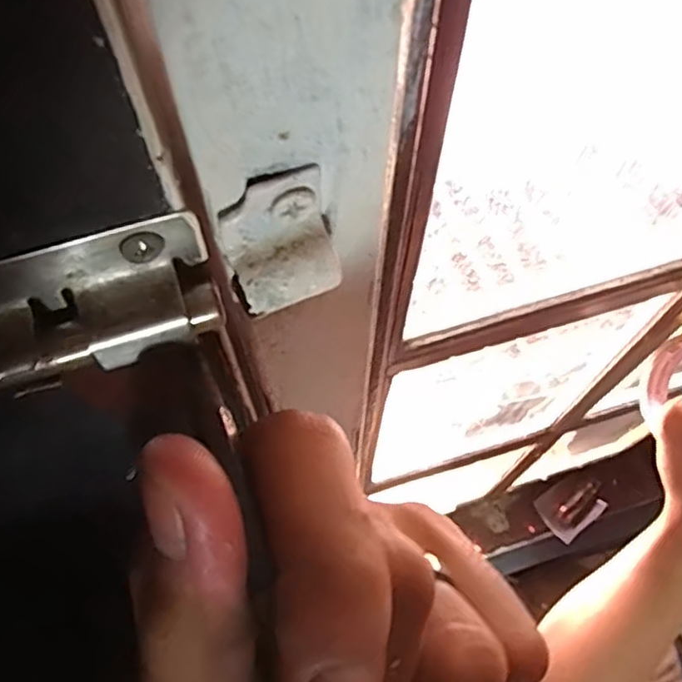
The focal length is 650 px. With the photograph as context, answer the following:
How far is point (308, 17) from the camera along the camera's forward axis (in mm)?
69

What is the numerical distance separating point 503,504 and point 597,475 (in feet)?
0.55

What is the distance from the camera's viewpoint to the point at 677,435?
17.96 inches

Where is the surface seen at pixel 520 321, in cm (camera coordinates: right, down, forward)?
(11.4, -1.2, 42.3)

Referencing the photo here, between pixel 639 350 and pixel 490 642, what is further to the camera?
pixel 639 350

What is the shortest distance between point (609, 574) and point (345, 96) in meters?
0.54

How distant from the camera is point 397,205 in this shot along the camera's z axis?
12.6cm

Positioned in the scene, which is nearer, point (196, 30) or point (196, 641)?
point (196, 30)

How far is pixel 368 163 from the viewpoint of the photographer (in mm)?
97

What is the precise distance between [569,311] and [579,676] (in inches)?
11.99

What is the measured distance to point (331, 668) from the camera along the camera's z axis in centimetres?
8.6

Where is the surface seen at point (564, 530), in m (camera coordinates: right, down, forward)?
(0.395, 0.336, 1.178)

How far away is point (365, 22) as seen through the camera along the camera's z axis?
7.3 centimetres

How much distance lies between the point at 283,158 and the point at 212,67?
0.02 m

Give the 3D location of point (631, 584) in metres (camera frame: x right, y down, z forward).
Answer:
(0.214, 0.180, 0.491)

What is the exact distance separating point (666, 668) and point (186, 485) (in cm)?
127.0

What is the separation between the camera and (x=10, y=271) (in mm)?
87

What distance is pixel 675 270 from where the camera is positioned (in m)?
0.43

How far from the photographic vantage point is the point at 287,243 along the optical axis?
0.10 meters

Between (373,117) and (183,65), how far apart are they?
0.03m

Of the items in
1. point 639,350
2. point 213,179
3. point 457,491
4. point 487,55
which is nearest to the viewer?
point 213,179

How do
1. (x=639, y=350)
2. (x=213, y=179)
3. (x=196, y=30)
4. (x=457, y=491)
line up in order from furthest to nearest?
(x=457, y=491) > (x=639, y=350) > (x=213, y=179) > (x=196, y=30)
